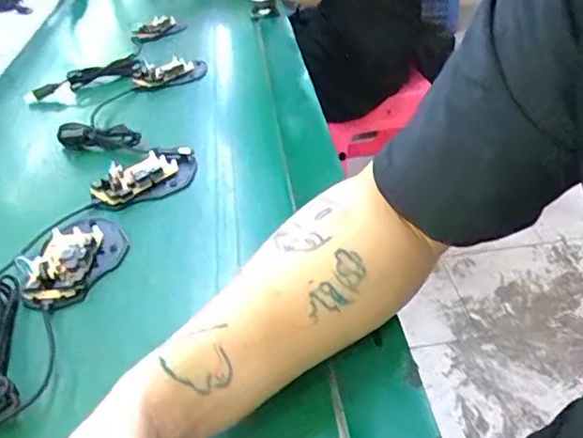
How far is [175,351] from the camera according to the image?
0.948 feet

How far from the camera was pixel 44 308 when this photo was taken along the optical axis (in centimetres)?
43.6

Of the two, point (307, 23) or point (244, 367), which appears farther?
point (307, 23)

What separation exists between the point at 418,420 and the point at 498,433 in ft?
3.12

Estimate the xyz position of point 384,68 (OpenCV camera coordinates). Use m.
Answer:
(0.226, -0.366, 1.397)

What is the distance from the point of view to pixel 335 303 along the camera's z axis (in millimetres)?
333

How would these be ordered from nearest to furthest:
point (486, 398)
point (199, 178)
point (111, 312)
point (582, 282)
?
1. point (111, 312)
2. point (199, 178)
3. point (486, 398)
4. point (582, 282)

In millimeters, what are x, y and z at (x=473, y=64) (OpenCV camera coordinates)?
(94, -80, 298)

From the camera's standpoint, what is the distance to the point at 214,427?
298mm

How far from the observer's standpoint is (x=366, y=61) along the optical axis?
1347mm

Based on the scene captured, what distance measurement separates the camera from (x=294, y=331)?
0.32 meters

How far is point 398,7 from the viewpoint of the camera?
1.33 meters

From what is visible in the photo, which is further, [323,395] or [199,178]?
[199,178]

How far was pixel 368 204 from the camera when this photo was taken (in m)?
0.36

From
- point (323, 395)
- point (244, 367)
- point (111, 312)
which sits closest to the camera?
point (244, 367)

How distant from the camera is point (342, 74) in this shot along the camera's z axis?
1.32 m

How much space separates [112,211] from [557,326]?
45.75 inches

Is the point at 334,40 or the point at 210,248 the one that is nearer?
the point at 210,248

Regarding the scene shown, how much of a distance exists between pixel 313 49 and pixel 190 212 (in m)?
0.76

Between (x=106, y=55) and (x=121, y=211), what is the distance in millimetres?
970

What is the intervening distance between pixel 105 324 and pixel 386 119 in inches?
42.09

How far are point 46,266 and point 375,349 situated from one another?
27.3 cm

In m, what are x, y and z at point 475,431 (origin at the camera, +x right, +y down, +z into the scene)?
(0.374, 0.432, 1.167)
